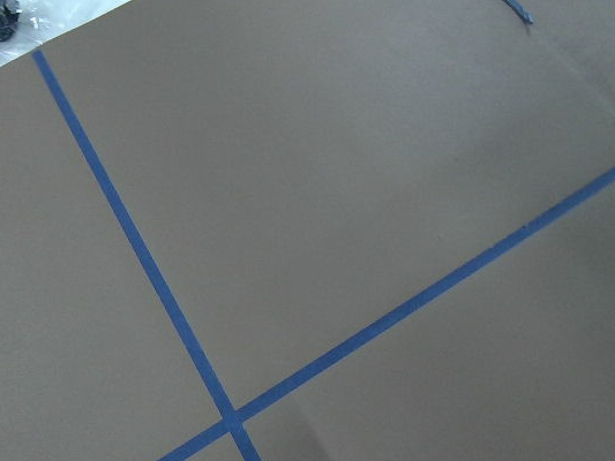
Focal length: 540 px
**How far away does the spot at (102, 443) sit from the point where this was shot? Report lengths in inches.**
About 15.0 in.

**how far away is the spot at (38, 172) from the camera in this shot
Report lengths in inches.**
The spot at (38, 172) sits about 18.6 in away.

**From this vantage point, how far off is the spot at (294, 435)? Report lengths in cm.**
37.1 cm from the camera.

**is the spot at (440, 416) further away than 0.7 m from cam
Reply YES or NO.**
NO.

